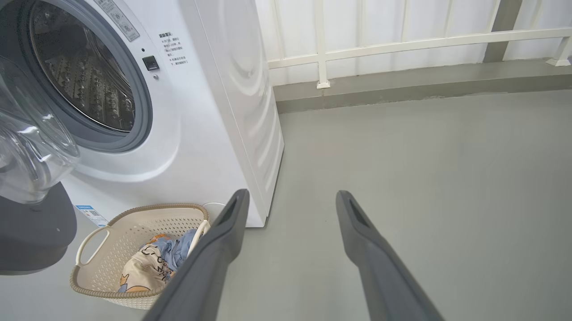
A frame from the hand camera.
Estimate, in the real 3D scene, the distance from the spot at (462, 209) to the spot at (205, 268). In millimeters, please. About 674 mm, straight-line.
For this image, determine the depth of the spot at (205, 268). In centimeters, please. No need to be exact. The spot at (205, 268) sits about 6 cm away.
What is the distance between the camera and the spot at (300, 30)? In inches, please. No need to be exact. That's 42 in.
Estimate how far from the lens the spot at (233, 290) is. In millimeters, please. That's 491 mm.
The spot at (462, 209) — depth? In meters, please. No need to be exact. It's about 0.54 m away.
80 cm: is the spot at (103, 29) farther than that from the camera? No
